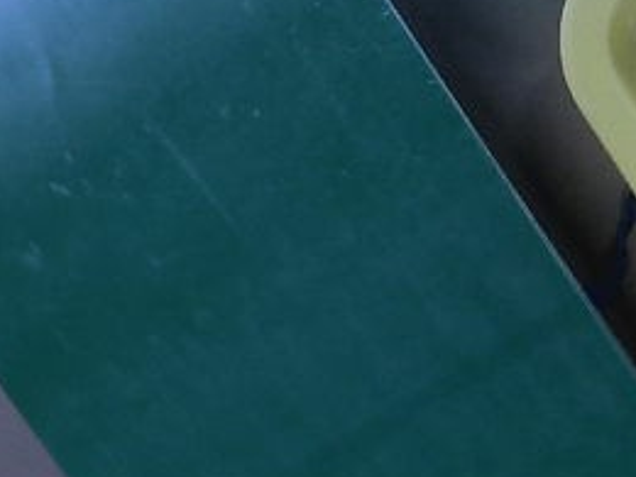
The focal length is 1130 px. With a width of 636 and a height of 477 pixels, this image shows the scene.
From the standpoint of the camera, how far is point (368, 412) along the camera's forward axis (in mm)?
310

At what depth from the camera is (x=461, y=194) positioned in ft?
0.994

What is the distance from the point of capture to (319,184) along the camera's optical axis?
0.310m

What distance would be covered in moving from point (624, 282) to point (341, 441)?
0.118m

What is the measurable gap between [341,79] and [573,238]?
4.25 inches

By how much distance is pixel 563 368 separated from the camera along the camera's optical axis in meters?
0.300

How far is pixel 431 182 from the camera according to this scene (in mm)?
304

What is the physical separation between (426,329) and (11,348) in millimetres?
115

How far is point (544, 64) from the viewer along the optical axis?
1.203 feet

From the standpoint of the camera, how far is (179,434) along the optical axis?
31.9cm

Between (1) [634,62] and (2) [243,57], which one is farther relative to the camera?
(1) [634,62]

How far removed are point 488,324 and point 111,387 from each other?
0.348ft

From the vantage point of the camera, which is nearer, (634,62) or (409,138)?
(409,138)

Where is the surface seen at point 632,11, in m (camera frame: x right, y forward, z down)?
(0.096, 0.342, -0.070)

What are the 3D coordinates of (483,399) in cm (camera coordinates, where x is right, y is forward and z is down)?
(4.5, 30.5, 4.4)

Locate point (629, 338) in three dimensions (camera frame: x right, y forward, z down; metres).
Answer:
(0.104, 0.368, 0.033)

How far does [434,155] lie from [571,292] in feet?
0.171

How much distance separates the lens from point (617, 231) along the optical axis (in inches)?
14.41

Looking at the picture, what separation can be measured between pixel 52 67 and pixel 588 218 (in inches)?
6.71

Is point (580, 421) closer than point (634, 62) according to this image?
Yes

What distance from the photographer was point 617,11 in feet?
1.093
